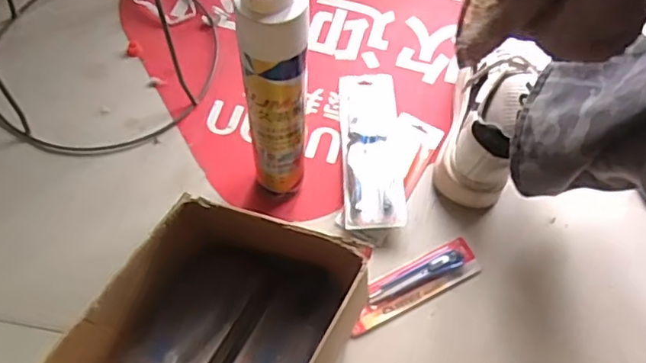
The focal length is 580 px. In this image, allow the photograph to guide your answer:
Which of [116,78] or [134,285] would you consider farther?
[116,78]

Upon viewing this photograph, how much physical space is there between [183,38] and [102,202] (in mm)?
292

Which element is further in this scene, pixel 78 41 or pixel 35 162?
pixel 78 41

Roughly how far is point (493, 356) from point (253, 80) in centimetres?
43.3

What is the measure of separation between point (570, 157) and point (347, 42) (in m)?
0.435

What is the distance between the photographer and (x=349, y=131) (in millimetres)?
806

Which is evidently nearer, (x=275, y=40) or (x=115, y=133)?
(x=275, y=40)

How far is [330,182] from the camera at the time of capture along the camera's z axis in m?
0.786

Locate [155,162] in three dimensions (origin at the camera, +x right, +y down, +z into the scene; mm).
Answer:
(-230, -27, 795)

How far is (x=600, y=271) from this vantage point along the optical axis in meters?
0.697

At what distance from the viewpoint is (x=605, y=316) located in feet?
2.271

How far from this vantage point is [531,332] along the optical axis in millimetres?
705

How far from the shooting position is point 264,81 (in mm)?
554

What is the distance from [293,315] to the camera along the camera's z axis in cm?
54.9

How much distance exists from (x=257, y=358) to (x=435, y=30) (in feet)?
2.039

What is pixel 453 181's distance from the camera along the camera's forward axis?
29.34 inches

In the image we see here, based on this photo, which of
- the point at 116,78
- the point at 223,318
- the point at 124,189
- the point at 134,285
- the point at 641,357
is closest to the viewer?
the point at 134,285

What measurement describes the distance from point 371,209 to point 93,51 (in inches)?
19.42

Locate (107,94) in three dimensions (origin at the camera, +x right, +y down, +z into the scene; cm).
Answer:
(-31.5, -12.8, 85.0)

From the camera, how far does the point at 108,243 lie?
2.426ft

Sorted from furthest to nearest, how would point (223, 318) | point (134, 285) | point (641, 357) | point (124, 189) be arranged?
point (124, 189), point (641, 357), point (223, 318), point (134, 285)

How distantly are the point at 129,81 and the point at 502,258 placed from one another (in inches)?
23.12

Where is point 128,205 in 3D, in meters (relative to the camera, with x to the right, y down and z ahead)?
(-0.258, 0.032, 0.770)
